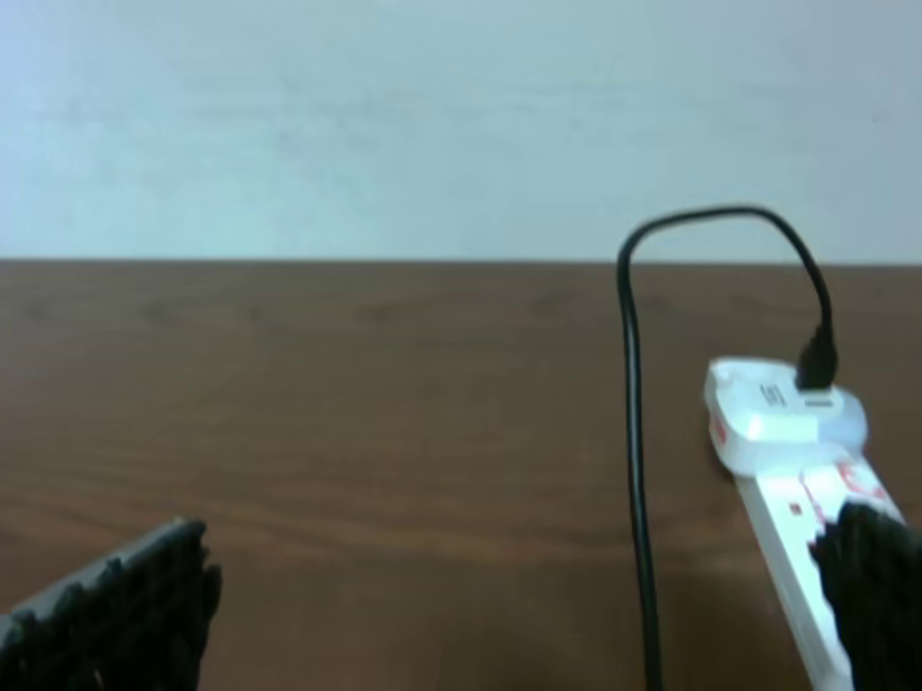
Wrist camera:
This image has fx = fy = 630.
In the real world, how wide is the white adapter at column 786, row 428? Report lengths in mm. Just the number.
72
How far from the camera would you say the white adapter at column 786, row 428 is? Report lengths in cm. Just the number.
29.6
